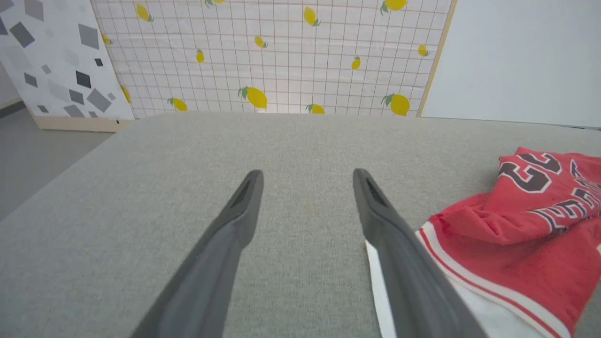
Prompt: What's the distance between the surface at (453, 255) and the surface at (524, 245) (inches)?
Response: approx. 2.2 in

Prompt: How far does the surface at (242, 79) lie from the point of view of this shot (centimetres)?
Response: approx. 92.3 cm

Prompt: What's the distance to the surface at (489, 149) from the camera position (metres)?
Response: approx. 0.345 m

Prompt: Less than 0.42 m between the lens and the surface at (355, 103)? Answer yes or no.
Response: no

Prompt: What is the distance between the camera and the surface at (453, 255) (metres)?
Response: approx. 0.191 m

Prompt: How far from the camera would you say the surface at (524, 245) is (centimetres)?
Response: approx. 18.0 cm

